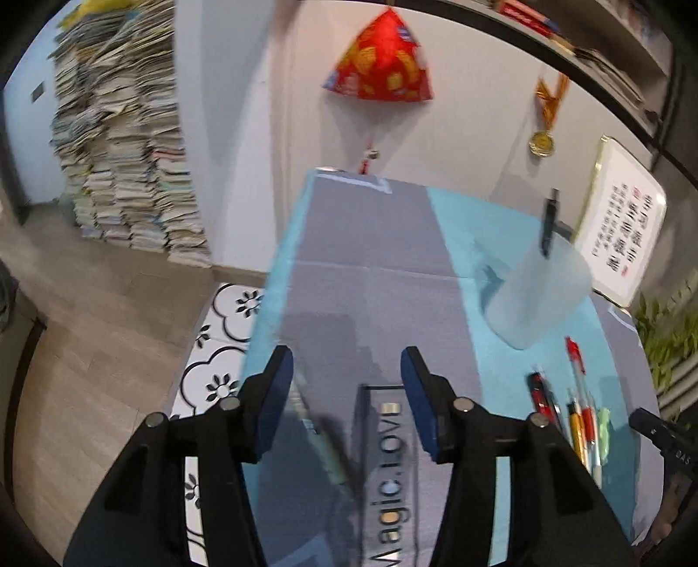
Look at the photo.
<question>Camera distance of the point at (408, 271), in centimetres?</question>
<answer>26.5 cm</answer>
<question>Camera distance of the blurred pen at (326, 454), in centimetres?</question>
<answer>15.0 cm</answer>
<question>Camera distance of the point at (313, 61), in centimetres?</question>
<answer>39.2 cm</answer>
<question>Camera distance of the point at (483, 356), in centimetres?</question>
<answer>21.2 cm</answer>
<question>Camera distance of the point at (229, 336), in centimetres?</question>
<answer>75.2 cm</answer>
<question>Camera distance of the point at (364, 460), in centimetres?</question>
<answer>15.0 cm</answer>
